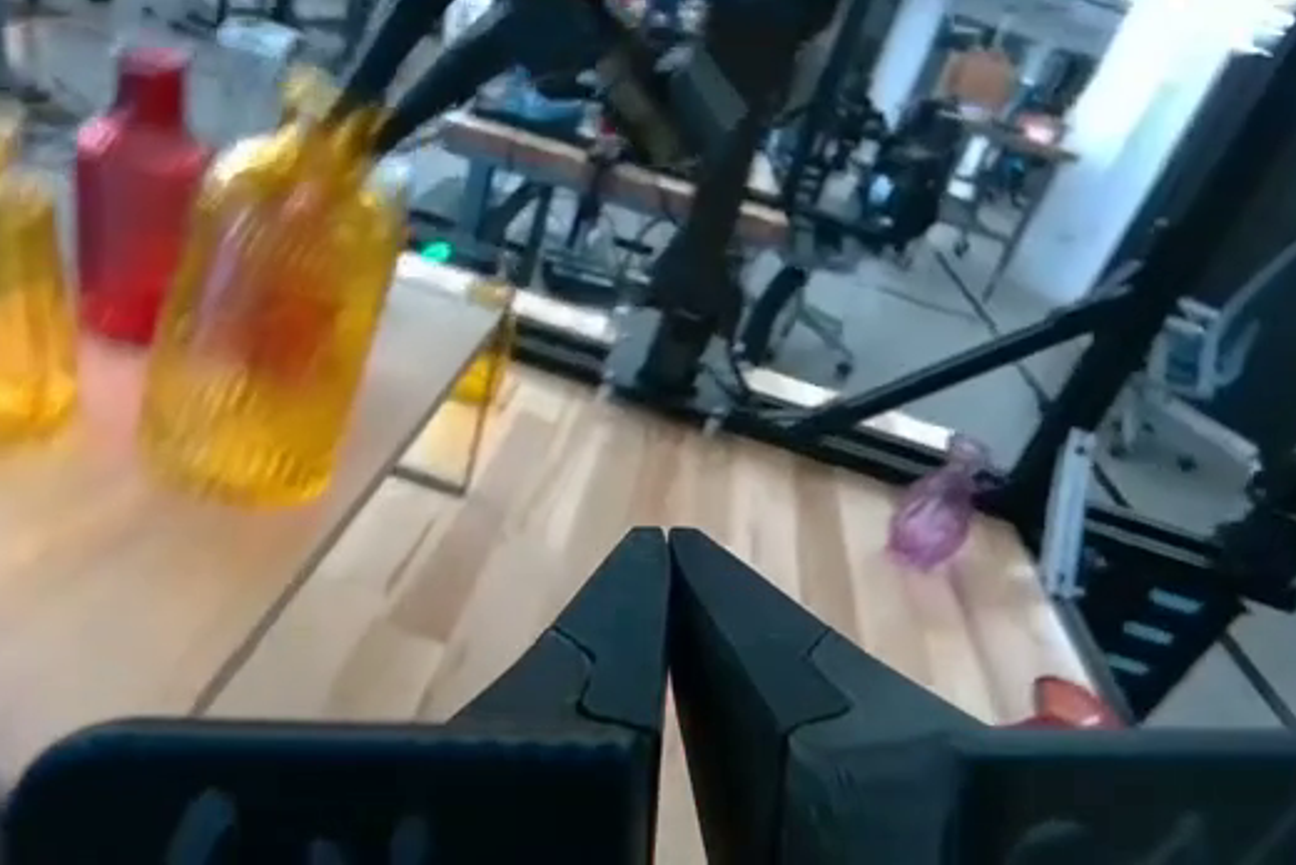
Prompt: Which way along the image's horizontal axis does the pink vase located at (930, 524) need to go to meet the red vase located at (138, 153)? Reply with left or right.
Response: left

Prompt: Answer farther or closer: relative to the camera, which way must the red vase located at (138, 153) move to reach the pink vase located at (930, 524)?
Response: farther

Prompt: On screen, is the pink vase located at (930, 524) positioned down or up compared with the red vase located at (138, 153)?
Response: down

